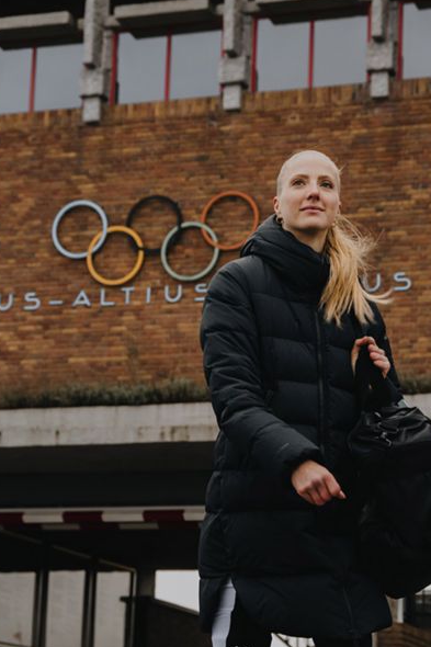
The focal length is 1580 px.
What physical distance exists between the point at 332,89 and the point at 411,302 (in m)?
3.42

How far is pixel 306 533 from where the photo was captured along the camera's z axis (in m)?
4.78

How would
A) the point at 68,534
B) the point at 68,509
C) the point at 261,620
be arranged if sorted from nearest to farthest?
the point at 261,620
the point at 68,509
the point at 68,534

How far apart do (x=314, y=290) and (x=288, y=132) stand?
701 inches

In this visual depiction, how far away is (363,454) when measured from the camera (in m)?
4.79

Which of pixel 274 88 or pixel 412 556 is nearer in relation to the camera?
pixel 412 556

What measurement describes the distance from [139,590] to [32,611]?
3693mm

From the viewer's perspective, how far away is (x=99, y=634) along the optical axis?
2633 cm

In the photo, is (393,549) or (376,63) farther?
(376,63)

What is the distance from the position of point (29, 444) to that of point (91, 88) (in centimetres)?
678

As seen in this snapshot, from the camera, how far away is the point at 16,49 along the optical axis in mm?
24880

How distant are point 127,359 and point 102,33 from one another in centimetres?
519

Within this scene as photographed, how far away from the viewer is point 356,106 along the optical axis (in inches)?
885

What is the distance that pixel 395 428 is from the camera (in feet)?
15.9

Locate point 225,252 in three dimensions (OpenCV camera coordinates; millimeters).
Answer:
(141, -1004, 22553)

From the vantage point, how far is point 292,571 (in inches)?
187

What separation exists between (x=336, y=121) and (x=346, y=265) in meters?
17.6

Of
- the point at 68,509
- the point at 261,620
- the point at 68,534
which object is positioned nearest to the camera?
the point at 261,620

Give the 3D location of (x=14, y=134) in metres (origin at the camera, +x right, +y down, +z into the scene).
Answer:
(-3.03, -2.85, 24.11)

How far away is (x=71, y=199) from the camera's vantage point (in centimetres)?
2347

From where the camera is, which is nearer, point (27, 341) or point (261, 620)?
point (261, 620)

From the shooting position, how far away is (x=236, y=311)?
4.96 meters

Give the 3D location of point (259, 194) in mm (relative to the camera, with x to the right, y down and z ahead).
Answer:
(627, -1837, 22654)
